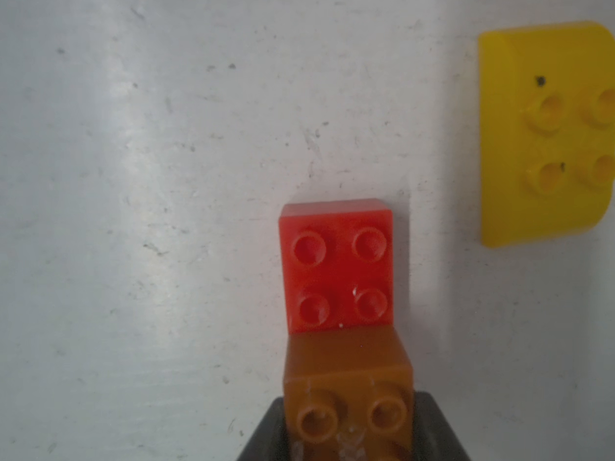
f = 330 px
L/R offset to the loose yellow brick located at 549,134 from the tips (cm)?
5.8 centimetres to the right.
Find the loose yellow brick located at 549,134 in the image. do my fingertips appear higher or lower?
Lower.
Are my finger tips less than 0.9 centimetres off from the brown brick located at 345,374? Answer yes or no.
No.
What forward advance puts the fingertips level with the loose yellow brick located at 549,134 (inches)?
1.2 inches.
